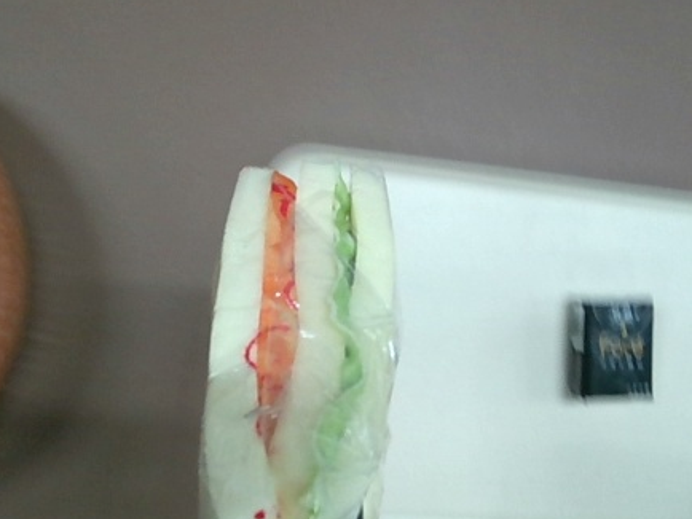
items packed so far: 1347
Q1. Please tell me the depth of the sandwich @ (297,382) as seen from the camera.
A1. Estimated at 141 millimetres.

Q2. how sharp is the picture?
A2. a bit soft and blurry

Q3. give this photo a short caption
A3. wrapped sandwich by a small dark packet

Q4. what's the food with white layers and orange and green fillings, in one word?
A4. sandwich

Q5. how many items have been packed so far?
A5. 1347 items have been packed so far.

